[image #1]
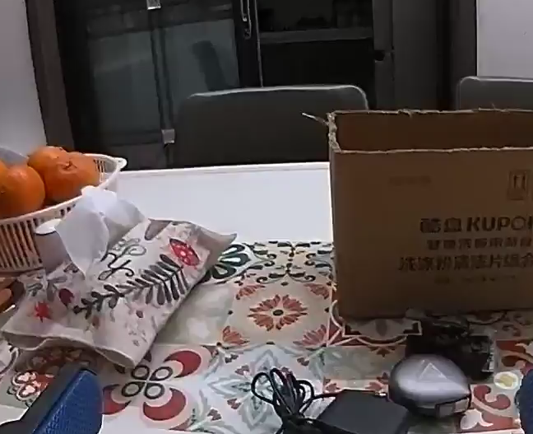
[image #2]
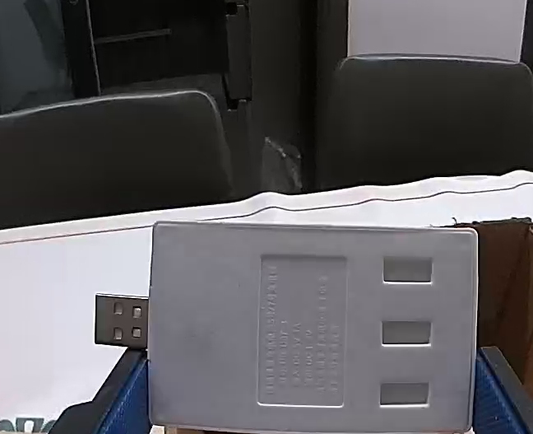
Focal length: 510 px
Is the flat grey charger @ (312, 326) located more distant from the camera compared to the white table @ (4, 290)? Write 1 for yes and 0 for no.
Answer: 0
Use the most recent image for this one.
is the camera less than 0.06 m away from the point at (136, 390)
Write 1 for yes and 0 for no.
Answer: 0
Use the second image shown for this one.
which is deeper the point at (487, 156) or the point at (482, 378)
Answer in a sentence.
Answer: It would be the point at (487, 156).
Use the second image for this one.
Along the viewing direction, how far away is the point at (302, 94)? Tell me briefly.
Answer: 1.635 m or so.
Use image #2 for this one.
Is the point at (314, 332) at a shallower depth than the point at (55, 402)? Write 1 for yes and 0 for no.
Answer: 1
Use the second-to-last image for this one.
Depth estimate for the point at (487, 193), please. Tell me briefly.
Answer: About 0.351 m from the camera.
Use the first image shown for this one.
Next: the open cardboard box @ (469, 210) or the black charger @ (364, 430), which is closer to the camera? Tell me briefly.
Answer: the black charger
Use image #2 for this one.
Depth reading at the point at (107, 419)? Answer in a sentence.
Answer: The depth is 0.087 m.
